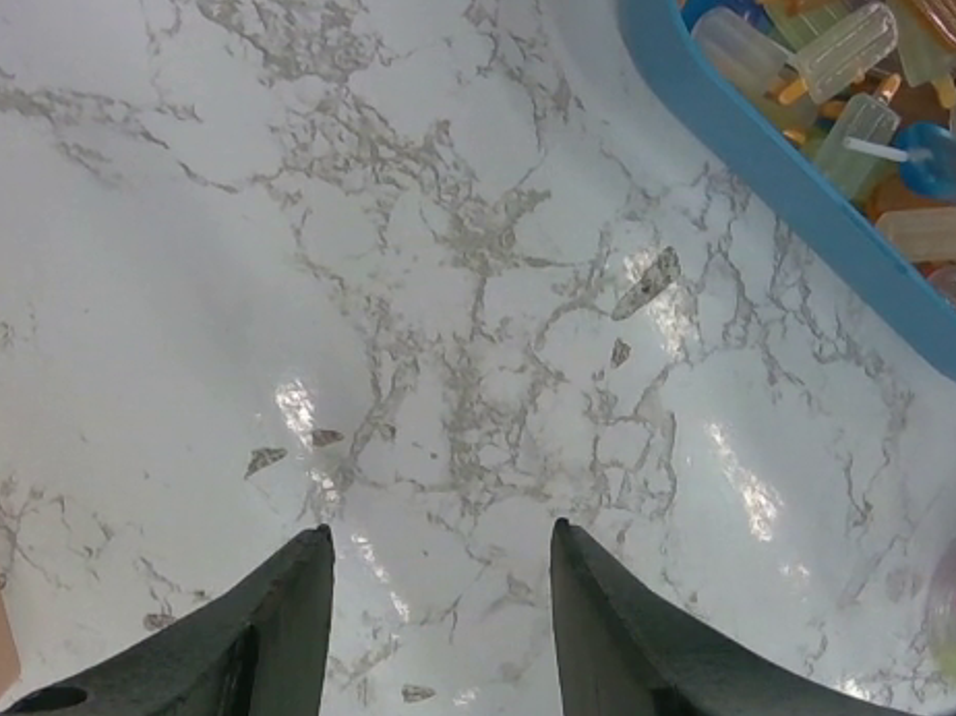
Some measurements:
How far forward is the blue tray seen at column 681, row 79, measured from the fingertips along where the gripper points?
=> 12.1 centimetres
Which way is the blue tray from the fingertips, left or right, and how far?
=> 6.1 centimetres to the right
